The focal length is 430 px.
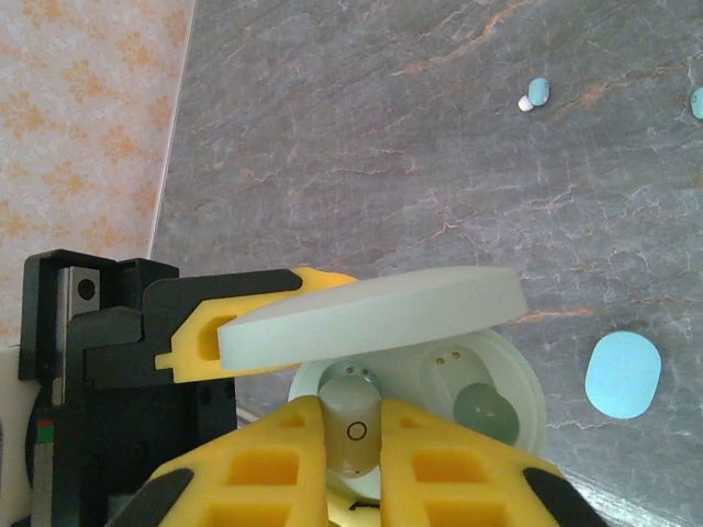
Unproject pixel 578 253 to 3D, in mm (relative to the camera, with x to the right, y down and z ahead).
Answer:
(171, -5, 329)

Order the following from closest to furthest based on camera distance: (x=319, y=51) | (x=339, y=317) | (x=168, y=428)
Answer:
(x=339, y=317)
(x=168, y=428)
(x=319, y=51)

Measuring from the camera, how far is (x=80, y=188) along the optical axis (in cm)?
62.1

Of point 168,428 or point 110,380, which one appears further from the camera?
point 168,428

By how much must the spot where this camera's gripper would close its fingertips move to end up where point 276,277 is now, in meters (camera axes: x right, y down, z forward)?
(-0.021, -0.031, 0.017)

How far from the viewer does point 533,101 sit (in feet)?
1.135

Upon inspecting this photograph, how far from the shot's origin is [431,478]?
68 mm

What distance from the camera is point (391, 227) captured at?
1.376 feet

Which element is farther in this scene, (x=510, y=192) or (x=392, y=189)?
(x=392, y=189)

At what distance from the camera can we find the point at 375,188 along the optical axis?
1.422ft

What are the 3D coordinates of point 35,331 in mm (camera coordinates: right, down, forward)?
(-83, 18, 110)

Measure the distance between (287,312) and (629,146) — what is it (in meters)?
0.338

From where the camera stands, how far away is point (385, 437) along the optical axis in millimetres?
75

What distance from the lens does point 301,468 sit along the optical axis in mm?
64

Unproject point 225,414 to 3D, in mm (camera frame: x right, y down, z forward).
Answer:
(-46, 54, 150)

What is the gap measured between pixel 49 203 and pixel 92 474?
0.624 meters

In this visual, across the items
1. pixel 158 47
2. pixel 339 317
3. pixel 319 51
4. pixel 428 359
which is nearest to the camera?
pixel 339 317

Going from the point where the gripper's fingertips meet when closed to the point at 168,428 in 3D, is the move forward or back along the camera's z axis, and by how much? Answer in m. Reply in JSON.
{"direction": "forward", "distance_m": 0.033}

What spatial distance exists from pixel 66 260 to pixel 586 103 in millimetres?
360

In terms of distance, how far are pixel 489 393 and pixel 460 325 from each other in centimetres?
3.9

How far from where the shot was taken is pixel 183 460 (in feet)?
0.218

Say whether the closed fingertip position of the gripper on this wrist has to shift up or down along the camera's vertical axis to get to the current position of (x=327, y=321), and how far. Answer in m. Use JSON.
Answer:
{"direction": "up", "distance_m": 0.026}

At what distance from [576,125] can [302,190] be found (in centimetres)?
27.8

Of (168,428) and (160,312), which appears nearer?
(160,312)

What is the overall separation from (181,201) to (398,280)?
0.596 m

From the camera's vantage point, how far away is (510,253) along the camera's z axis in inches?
14.05

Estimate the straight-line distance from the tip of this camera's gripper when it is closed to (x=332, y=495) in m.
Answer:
0.019
